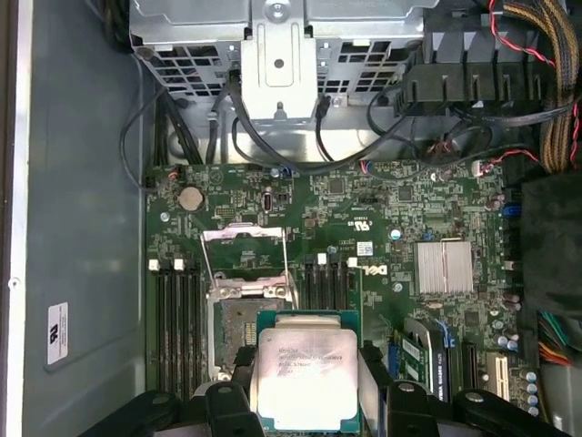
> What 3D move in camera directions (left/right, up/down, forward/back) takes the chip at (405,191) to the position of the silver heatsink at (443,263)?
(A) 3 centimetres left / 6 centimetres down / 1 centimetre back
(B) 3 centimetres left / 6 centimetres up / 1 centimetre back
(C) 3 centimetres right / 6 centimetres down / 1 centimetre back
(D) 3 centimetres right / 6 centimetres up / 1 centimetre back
(C)
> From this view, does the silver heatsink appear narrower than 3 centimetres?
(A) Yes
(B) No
(B)
